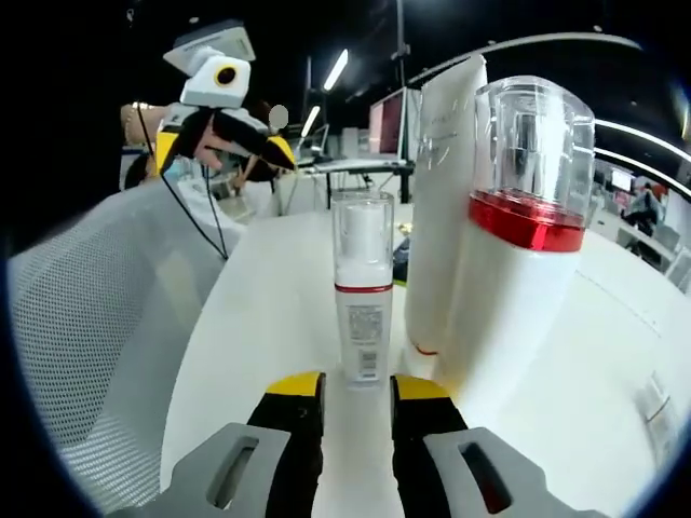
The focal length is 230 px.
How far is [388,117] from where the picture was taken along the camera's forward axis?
650mm

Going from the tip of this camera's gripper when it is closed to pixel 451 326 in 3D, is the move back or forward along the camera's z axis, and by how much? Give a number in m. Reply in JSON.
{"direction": "back", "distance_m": 0.035}

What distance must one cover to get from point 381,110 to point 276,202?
139.4 centimetres

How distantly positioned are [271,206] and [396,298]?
1849 millimetres

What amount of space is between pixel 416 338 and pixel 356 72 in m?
0.98

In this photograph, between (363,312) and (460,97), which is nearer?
(460,97)

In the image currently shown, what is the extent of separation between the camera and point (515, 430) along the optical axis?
3.65 inches

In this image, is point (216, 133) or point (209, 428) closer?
point (209, 428)

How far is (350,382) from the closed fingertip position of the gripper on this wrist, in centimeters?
3.1

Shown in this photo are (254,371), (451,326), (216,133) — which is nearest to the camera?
(451,326)

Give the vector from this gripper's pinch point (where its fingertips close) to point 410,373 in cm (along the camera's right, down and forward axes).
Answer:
(2.6, 2.1, 2.1)

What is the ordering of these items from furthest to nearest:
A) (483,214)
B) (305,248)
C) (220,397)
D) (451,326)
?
(305,248) → (220,397) → (451,326) → (483,214)

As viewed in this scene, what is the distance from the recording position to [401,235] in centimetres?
41.1

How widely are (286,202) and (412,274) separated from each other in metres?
1.90

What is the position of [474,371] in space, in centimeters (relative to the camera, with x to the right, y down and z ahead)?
(4.5, 4.1, 7.5)

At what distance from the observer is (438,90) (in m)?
0.08

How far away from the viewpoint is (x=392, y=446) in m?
0.10

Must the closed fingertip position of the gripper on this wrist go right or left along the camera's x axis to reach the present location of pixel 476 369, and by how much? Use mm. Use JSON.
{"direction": "right", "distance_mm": 34}

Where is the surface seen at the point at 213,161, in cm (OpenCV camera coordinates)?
(-19.8, -14.6, 23.6)

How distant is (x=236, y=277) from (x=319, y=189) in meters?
1.58

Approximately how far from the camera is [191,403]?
112 millimetres

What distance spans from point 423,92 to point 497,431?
207mm

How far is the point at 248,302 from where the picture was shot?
231 millimetres

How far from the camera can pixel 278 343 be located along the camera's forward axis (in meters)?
0.18

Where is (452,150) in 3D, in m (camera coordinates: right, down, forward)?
(0.039, -0.049, 0.079)

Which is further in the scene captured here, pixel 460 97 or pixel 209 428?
pixel 209 428

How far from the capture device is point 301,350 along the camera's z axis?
173 millimetres
